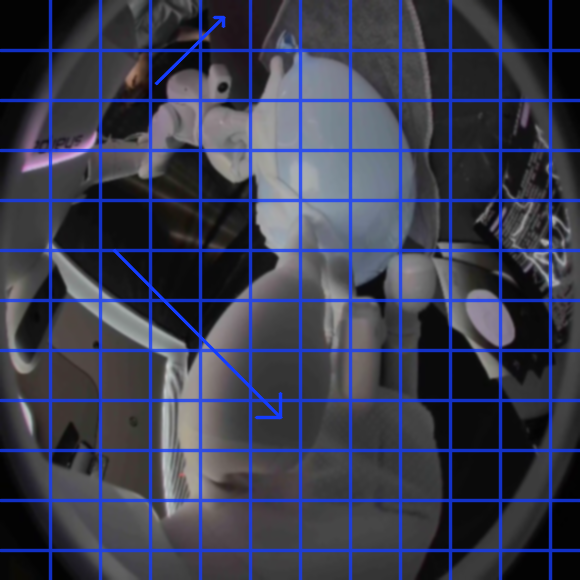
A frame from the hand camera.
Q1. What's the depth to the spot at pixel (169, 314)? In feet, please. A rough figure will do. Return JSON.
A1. {"value_ft": 5}

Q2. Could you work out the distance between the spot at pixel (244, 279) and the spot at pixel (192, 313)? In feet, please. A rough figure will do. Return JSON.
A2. {"value_ft": 2}

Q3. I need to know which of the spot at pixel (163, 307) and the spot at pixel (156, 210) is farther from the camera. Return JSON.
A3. {"value": "spot at pixel (163, 307)"}

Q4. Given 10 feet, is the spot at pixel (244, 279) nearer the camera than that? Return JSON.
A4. {"value": true}

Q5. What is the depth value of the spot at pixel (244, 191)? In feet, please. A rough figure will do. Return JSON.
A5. {"value_ft": 4}

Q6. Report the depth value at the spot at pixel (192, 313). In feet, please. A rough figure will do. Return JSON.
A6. {"value_ft": 5}

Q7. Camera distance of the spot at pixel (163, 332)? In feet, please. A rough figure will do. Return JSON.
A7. {"value_ft": 5}

